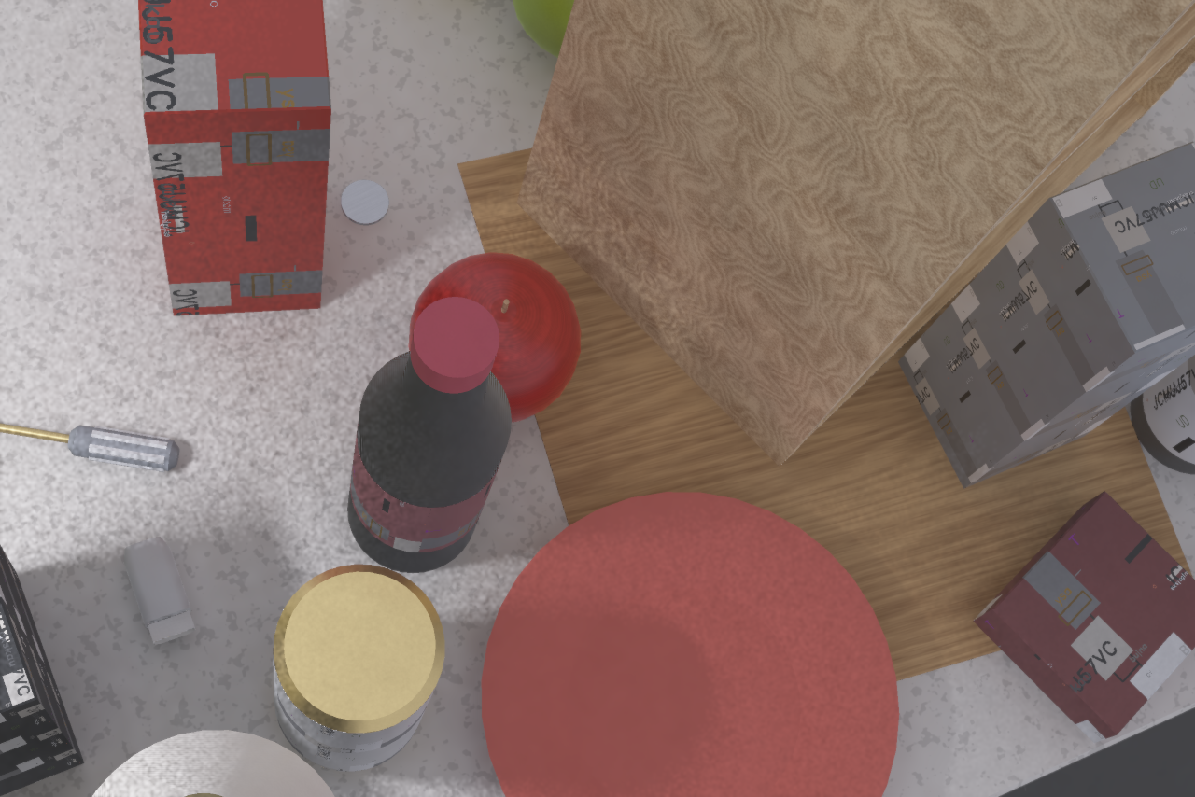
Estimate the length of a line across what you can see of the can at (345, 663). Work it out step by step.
Actual size ≈ 6.4 cm
Endpoints: (274, 635), (430, 698)
Size in pixels = √((430 - 274)² + (698 - 635)²) = 168 px
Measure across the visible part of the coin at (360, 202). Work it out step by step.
Actual size ≈ 2.3 cm
Endpoints: (341, 202), (388, 202)
Size in pixels = 388 - 341 = 47 px
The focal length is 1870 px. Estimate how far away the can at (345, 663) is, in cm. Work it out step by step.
Depth = focal length · actual size / size in pixels = 1870 · 6.4 / 168 = 71.2 cm
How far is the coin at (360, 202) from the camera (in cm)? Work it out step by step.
Depth = focal length · actual size / size in pixels = 1870 · 2.3 / 47 = 91.5 cm
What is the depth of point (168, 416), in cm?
86.2
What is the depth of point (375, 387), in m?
0.72
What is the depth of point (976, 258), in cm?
94.1
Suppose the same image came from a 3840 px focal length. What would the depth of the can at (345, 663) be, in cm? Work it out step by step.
Depth = focal length · actual size / size in pixels = 3840 · 6.4 / 168 = 146.3 cm
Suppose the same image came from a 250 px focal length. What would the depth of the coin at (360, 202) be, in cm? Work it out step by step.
Depth = focal length · actual size / size in pixels = 250 · 2.3 / 47 = 12.2 cm
